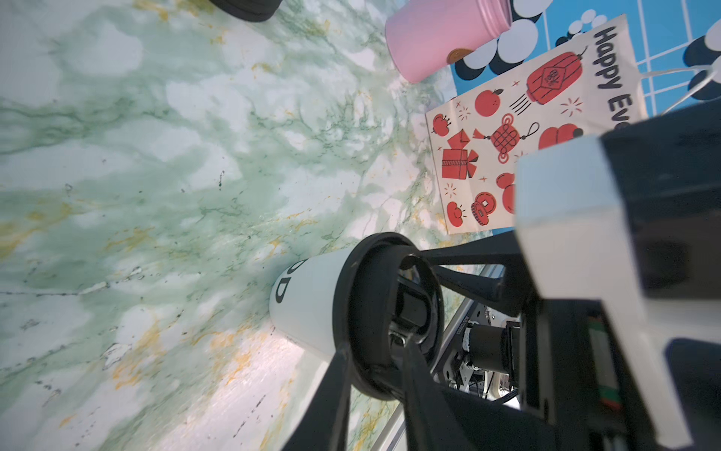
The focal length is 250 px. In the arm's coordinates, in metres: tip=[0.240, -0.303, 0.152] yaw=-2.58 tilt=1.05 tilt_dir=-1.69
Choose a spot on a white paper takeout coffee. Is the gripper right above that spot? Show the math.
White paper takeout coffee: at (308, 308)
Where the gripper would land: (230, 321)
Offset right in the picture ≈ 0.020 m
Offset up in the picture ≈ 0.010 m
Picture right, in the arm's axes = (cos(yaw), sin(yaw)) = (cos(-2.58), sin(-2.58)) = (-0.846, -0.533)
Picture up, in the arm's axes = (-sin(yaw), cos(yaw)) = (0.533, -0.846)
Move = offset right × picture right + offset up × picture up = 0.020 × (-0.846, -0.533) + 0.010 × (0.533, -0.846) = (-0.012, -0.019) m
Goal = tip + move = (0.240, -0.303) + (-0.012, -0.019) = (0.228, -0.322) m
Distance to move = √((-0.012)² + (-0.019)²) = 0.022 m
Lined up (within 0.02 m)? 0.022 ≥ 0.02, so no
